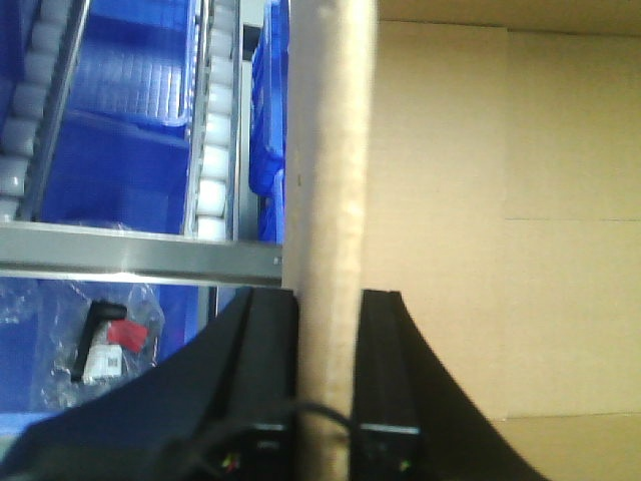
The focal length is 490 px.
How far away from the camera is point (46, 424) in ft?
0.209

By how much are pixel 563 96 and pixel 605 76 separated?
3.6 cm

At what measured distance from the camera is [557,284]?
0.335 m

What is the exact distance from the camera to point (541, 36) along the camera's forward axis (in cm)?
34.7

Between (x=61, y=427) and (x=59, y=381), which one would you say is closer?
(x=61, y=427)

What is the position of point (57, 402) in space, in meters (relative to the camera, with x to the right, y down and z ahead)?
(-0.405, 0.300, 0.798)

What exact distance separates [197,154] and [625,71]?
39.0 cm

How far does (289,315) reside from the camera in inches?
4.05

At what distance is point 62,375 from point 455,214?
0.736 m

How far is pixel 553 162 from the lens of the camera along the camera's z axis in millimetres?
346

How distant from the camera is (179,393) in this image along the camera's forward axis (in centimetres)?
7.4

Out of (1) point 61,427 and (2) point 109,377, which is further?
(2) point 109,377

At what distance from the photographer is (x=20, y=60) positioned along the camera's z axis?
45.6 cm

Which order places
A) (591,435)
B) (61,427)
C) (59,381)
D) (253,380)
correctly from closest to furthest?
(61,427)
(253,380)
(591,435)
(59,381)

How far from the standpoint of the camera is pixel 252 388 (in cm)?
8.3

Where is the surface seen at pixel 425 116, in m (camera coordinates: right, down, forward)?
(0.077, -0.067, 0.330)

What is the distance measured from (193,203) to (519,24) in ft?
1.014

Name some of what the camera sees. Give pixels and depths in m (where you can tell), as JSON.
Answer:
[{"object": "thin black cable", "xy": [322, 410]}, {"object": "box", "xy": [451, 199], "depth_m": 0.329}, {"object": "clear plastic bag", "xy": [109, 336]}]
